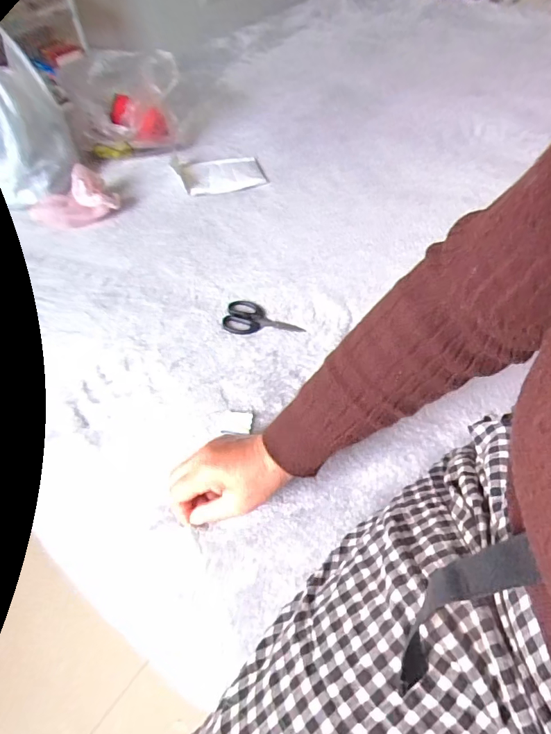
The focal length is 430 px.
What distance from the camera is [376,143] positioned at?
89.4cm

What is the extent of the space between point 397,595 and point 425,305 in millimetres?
204

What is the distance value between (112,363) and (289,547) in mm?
322

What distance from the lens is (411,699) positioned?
10.31 inches

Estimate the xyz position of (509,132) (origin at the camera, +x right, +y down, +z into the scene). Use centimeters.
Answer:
(49.0, -49.3, 89.3)

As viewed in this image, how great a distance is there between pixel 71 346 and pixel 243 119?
73.7 cm

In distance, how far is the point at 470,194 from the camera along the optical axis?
0.77 m

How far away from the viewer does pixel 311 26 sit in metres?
1.30

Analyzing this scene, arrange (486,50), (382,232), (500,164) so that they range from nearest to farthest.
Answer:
(382,232) < (500,164) < (486,50)

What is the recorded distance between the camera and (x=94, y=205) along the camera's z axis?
2.451 feet

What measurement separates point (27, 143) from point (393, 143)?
694 millimetres

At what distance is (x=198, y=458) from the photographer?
1.306 ft

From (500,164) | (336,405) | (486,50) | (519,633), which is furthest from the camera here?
(486,50)

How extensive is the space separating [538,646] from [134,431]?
0.41 m

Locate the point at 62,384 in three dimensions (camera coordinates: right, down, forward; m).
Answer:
(-0.268, 0.022, 0.534)

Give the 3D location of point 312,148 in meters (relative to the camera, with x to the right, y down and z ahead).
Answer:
(0.078, -0.461, 0.899)

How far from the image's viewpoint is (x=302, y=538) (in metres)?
0.42

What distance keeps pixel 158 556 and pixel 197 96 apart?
1085 mm

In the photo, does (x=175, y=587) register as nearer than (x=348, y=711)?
No

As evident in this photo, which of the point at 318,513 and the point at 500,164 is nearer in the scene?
the point at 318,513

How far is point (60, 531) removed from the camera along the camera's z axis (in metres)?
0.45

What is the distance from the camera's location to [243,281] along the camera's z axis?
2.182ft
